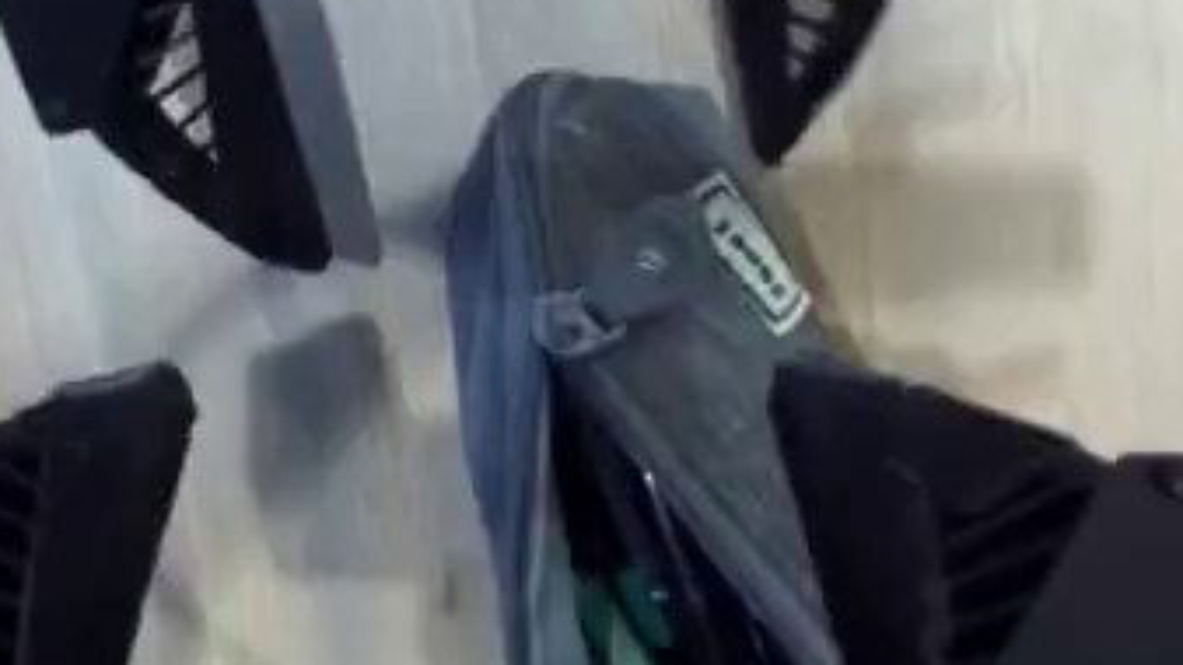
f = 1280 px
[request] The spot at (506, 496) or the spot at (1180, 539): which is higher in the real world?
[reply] the spot at (1180, 539)
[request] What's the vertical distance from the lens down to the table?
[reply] 335 millimetres
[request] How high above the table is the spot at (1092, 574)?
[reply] 202 millimetres
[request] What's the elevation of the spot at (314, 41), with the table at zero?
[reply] 0 millimetres
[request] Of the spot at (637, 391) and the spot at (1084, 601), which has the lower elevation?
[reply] the spot at (637, 391)
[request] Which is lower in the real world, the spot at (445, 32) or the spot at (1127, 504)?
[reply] the spot at (445, 32)
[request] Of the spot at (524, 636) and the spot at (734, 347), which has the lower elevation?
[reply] the spot at (734, 347)
